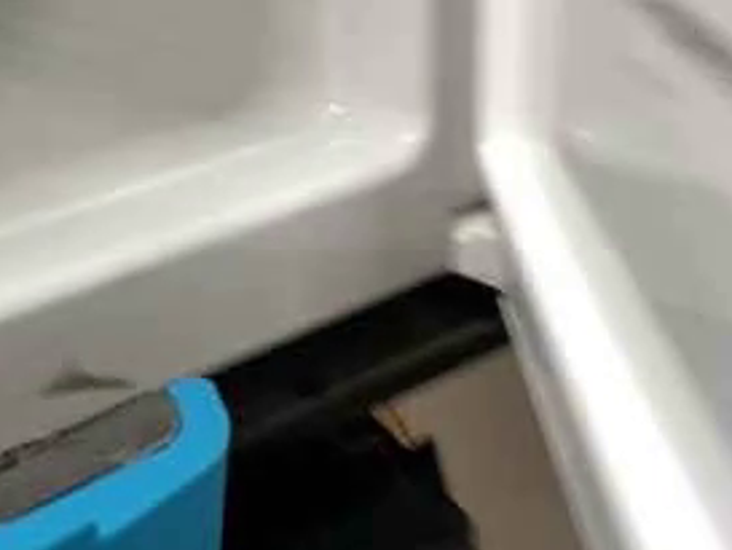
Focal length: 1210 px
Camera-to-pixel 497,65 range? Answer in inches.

10.4 inches

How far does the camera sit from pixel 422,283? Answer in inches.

11.1 inches

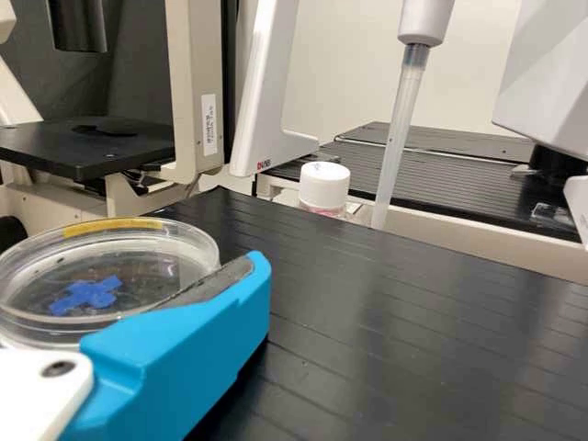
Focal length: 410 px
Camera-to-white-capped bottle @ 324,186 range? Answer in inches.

12.8 inches

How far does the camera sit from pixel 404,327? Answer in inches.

7.6 inches

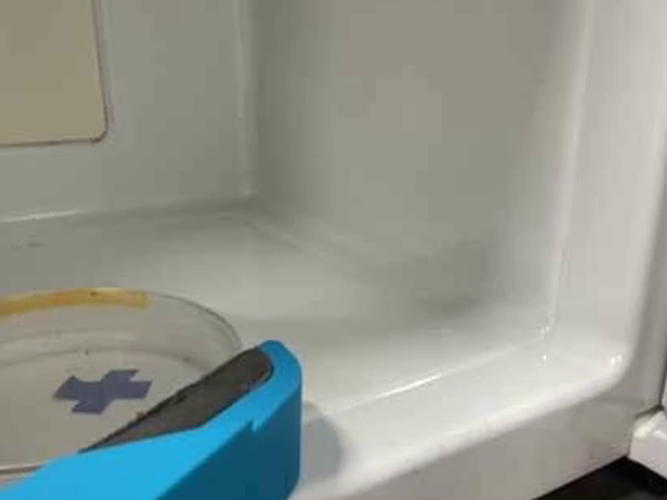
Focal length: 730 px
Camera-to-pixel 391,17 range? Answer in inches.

11.5 inches

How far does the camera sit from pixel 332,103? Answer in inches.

13.3 inches

